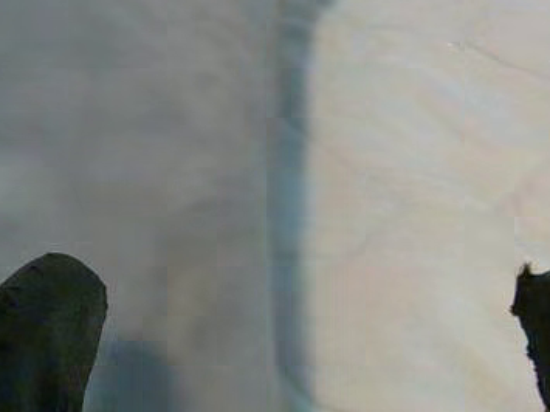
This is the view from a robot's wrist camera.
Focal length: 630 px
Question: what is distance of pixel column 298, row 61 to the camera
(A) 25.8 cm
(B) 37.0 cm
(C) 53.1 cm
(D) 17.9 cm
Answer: B

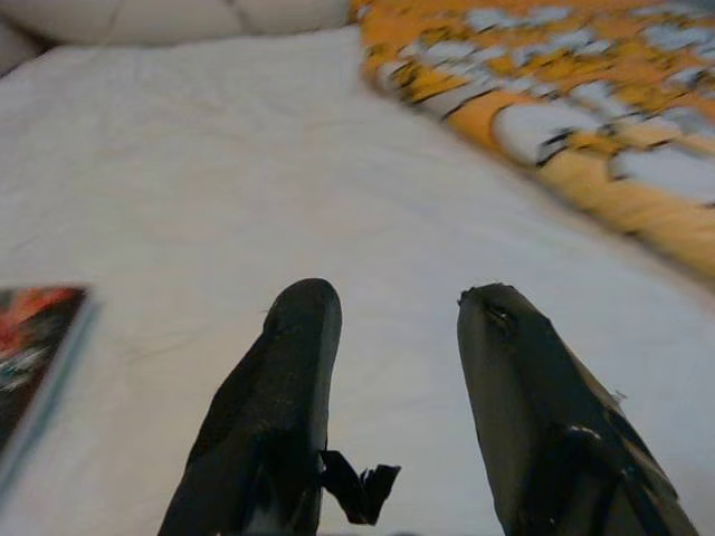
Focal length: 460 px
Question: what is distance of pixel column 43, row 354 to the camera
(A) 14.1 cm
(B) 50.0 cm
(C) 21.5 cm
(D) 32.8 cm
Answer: D

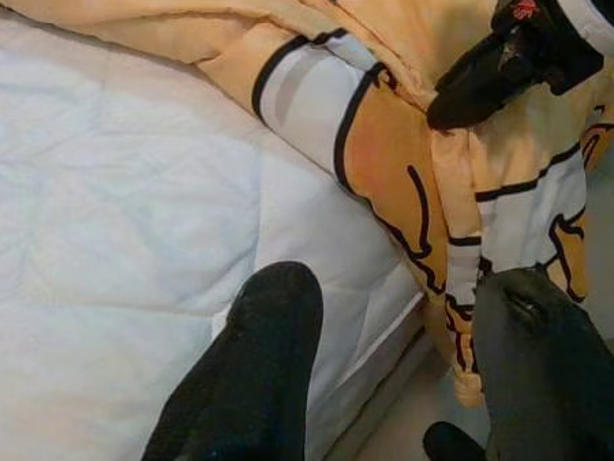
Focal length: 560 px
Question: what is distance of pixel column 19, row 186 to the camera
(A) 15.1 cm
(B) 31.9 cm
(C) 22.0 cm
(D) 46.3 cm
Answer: B

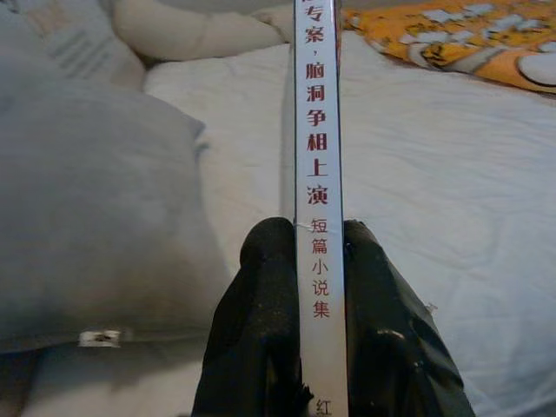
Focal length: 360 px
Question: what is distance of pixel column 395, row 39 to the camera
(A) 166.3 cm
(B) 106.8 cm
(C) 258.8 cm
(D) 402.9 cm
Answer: B

